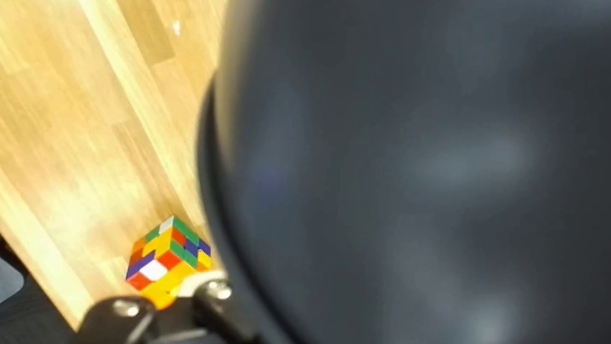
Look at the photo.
The estimated depth of the cube located at (169, 259) from the camera is 48.6 cm.
The estimated depth of point (193, 284) from the camera is 49.7 cm.
The estimated depth of point (220, 287) from the camera is 11.6 cm.
